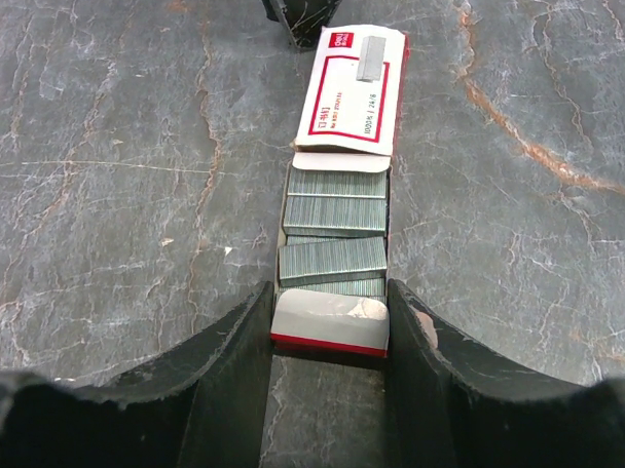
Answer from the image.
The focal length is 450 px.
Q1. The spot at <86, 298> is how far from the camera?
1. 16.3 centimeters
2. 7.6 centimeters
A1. 1. 16.3 centimeters

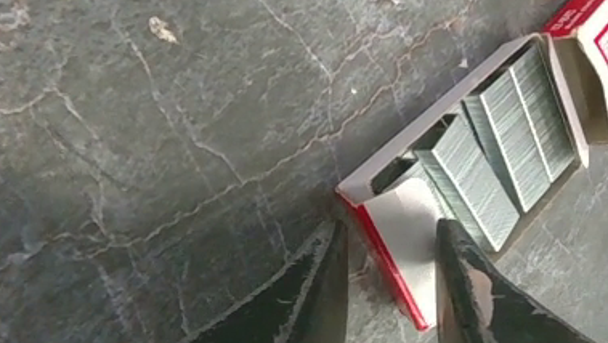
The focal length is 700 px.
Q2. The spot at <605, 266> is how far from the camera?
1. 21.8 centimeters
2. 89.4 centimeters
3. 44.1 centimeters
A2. 1. 21.8 centimeters

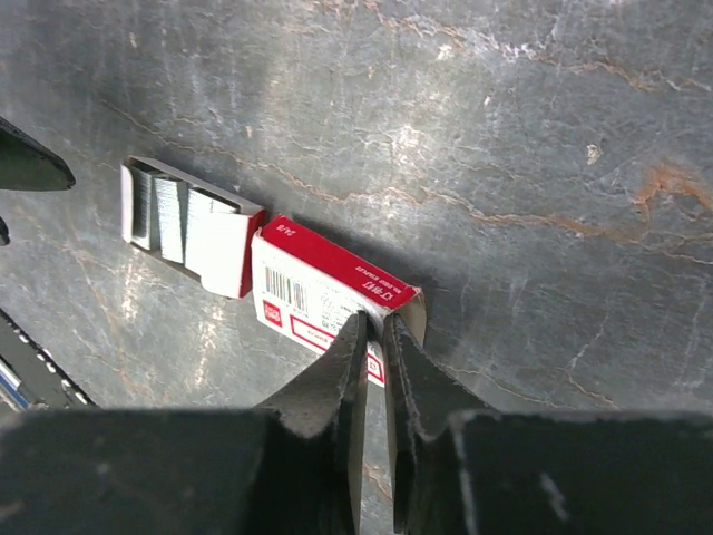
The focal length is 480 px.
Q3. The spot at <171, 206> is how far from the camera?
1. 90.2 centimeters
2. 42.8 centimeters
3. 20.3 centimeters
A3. 3. 20.3 centimeters

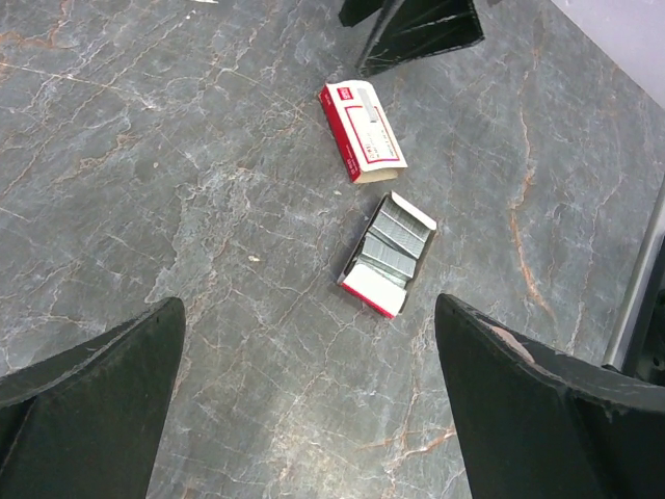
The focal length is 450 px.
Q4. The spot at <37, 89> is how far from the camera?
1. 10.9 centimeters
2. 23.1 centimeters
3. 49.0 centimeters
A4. 2. 23.1 centimeters

